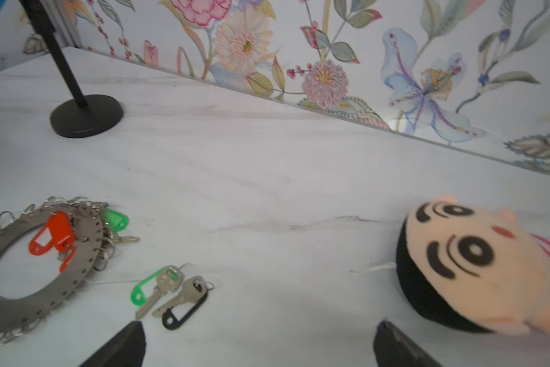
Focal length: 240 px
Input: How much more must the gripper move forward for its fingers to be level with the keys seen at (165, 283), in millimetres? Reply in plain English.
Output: Ignoring sideways offset, the keys seen at (165, 283) is ahead of the fingertips along the gripper's pointing direction by 123 millimetres.
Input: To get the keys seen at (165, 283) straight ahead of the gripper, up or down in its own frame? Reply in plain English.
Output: For pointing at the keys seen at (165, 283), the required vertical shift in the gripper's own frame is down.
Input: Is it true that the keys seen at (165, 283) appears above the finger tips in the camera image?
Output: Yes.
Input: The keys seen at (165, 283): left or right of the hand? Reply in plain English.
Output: With respect to the fingers, the keys seen at (165, 283) is located on the left.
